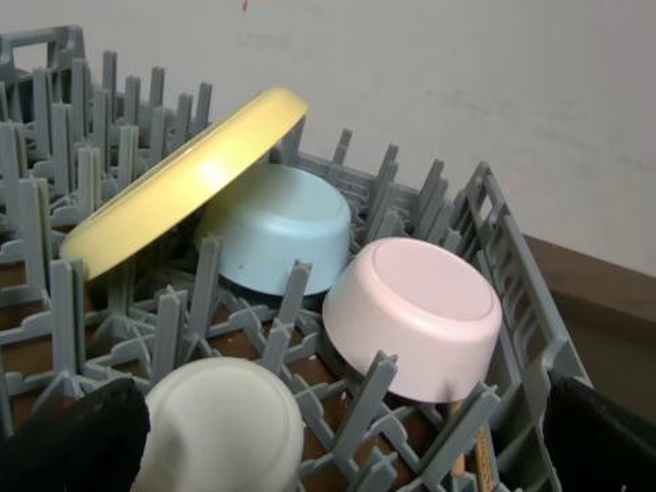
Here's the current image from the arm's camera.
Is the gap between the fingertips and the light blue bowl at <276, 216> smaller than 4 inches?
No.
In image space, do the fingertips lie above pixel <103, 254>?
No.
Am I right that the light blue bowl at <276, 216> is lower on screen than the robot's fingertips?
No.
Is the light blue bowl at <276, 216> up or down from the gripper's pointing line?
Down.
